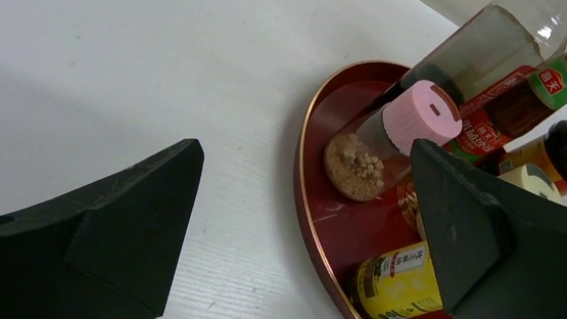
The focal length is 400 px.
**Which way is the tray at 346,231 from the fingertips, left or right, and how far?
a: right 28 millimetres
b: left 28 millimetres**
a: right 28 millimetres

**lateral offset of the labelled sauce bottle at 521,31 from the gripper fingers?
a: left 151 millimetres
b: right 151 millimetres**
b: right 151 millimetres

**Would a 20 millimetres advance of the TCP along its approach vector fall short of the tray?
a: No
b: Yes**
b: Yes

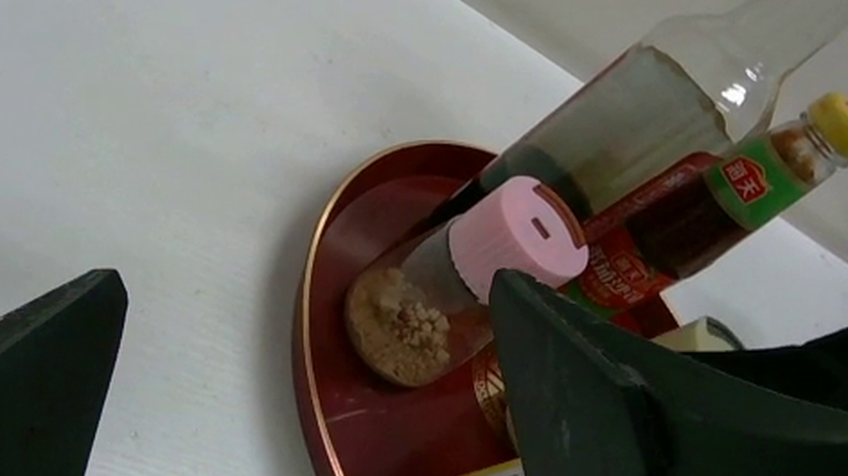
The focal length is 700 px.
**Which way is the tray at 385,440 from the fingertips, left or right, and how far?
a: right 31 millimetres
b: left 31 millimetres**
a: right 31 millimetres

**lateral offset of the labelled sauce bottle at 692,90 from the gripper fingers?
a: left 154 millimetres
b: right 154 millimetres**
b: right 154 millimetres

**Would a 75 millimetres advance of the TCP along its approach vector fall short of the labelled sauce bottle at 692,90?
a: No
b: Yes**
b: Yes

